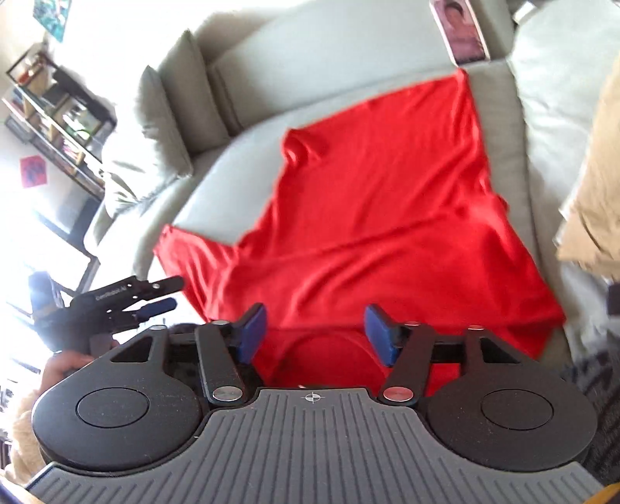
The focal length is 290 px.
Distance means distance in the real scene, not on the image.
How far is the point at (x=205, y=210) from the point at (x=212, y=263)? A rough figure will do. -> 23 centimetres
How far is the point at (x=254, y=285) from the point at (x=444, y=191)? A rough figure will do. -> 27 centimetres
How far is the point at (x=196, y=317) from the point at (x=124, y=57)? A rough figure will do. -> 134 centimetres
